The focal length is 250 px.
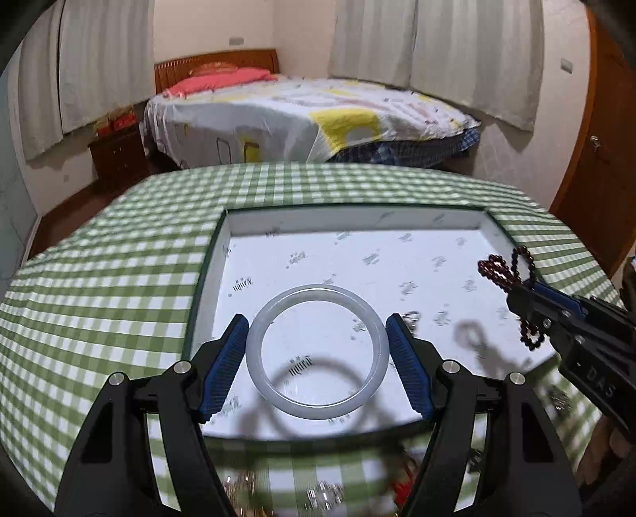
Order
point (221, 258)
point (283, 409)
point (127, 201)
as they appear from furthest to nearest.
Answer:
point (127, 201) → point (221, 258) → point (283, 409)

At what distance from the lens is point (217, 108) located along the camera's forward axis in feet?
2.167

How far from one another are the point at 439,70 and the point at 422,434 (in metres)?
1.852

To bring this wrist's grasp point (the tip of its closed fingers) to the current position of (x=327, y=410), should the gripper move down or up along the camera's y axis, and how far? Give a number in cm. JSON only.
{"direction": "down", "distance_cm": 3.3}

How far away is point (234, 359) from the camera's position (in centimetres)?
9.1

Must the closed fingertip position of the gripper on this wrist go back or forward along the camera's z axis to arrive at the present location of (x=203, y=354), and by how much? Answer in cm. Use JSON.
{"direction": "back", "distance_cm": 5.1}

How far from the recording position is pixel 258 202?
1.136 feet

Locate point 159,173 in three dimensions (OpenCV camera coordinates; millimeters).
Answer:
(-1275, -668, 1584)

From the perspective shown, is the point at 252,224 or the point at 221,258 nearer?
the point at 221,258

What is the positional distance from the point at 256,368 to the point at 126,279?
212mm

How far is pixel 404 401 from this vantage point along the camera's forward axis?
0.459 ft

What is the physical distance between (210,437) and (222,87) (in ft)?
6.718

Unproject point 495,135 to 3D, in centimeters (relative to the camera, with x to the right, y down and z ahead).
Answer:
(117.7, -80.6, 116.4)

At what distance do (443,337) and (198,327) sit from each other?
190mm

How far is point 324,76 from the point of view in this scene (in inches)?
74.05

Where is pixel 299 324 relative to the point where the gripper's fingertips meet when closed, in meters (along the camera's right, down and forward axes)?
(-0.014, 0.018, 0.054)

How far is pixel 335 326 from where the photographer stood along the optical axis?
7.29 inches

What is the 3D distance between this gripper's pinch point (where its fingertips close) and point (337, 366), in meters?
0.054

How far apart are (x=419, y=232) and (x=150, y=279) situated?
30.8cm

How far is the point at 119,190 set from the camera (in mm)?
1409

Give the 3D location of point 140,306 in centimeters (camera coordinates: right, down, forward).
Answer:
(-16.9, 4.8, 18.5)

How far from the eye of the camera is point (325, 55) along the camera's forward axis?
68.22 inches

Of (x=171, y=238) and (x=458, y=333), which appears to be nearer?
(x=458, y=333)

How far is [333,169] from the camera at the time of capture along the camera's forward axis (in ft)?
1.455

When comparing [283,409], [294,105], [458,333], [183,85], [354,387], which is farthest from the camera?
[183,85]

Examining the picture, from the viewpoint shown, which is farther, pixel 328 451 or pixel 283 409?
pixel 328 451

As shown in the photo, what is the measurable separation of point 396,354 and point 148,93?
2.419m
